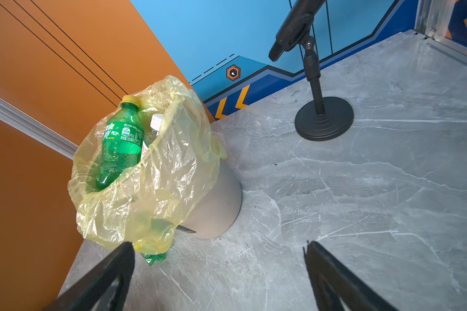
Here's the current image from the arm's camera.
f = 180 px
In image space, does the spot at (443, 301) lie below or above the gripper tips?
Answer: below
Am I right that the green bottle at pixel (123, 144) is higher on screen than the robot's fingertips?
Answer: yep
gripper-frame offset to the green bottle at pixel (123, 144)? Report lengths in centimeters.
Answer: left by 14.9 cm; down by 3.0 cm; forward by 19.5 cm
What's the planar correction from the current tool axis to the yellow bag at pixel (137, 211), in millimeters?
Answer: left by 91 mm; down by 62 mm
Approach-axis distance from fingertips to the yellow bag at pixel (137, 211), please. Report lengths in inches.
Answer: about 3.5 in
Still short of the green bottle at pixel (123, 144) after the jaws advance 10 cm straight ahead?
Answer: yep
